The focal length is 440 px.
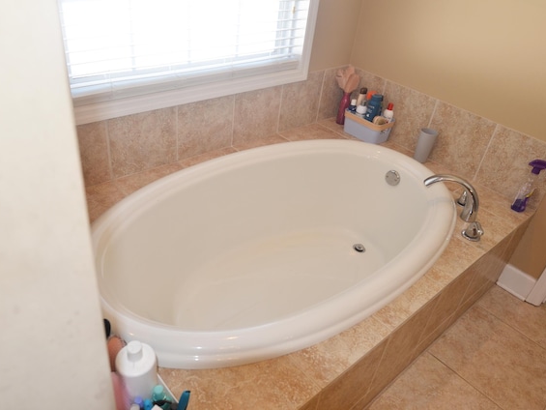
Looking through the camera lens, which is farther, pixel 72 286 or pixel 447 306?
pixel 447 306

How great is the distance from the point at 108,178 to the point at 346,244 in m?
1.13

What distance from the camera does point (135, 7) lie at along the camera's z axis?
4.64 feet

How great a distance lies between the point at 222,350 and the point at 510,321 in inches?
59.1

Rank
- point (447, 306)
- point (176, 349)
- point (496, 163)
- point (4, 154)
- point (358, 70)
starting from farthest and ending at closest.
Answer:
point (358, 70) > point (496, 163) > point (447, 306) > point (176, 349) > point (4, 154)

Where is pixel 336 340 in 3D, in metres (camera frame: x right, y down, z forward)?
(0.17, 0.37, 1.18)

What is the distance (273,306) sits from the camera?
1.76 metres

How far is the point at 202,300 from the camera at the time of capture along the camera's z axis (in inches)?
68.5

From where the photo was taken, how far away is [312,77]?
2.16 meters

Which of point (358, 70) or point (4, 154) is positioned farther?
point (358, 70)

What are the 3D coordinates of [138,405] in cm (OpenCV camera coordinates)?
(-28, 42, 91)

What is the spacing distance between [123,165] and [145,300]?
0.52 m

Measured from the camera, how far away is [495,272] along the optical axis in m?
1.98

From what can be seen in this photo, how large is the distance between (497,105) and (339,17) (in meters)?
0.83

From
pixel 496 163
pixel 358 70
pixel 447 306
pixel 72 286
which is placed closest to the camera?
pixel 72 286

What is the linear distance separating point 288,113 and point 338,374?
4.48 feet

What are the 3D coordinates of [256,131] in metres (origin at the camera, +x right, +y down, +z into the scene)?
(-0.08, -0.34, 2.06)

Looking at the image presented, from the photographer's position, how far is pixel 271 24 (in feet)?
6.19

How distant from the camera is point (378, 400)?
5.14ft

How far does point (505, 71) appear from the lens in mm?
1790

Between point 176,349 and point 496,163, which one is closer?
point 176,349

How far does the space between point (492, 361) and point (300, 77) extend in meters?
1.48

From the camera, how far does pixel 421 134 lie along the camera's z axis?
204 centimetres
